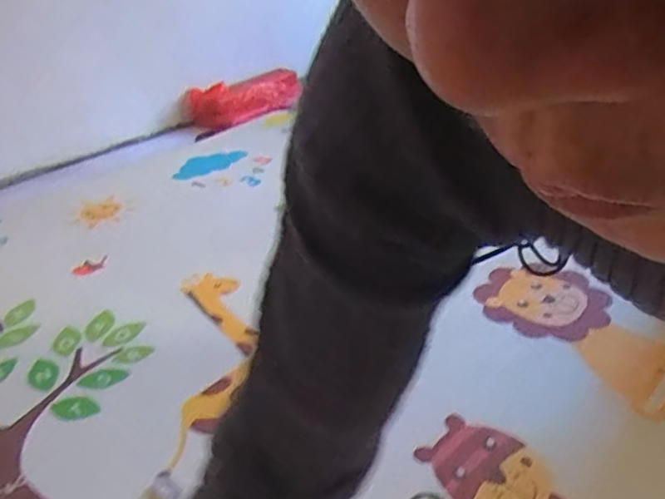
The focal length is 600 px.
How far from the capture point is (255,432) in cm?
33.5

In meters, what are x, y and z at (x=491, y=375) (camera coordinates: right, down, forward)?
(0.194, 0.153, 0.731)

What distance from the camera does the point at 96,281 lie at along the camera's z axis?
0.969 m

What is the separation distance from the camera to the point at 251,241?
45.79 inches

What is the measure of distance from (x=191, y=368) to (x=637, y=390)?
55.5 centimetres

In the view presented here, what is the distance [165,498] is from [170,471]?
0.035 metres

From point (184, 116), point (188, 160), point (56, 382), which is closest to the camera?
point (56, 382)

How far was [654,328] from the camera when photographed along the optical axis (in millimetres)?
780

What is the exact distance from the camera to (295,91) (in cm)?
165.2

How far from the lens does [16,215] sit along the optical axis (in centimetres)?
110.7

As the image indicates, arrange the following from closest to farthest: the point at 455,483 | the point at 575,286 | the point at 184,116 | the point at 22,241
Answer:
the point at 455,483
the point at 575,286
the point at 22,241
the point at 184,116

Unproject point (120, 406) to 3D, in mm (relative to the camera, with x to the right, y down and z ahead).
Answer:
(-257, 190, 727)

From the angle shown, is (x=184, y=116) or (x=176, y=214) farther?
(x=184, y=116)

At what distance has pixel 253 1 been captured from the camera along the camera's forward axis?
5.531 ft

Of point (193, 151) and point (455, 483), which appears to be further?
point (193, 151)

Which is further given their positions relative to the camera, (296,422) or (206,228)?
(206,228)

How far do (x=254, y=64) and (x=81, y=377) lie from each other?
3.840 ft

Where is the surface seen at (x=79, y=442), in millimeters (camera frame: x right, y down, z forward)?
(-287, 218, 680)

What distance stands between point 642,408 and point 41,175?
1.207 meters

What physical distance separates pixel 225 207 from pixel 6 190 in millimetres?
481

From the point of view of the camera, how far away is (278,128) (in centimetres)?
147.6

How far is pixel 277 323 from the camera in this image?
332 mm

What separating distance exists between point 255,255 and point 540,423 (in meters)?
0.610
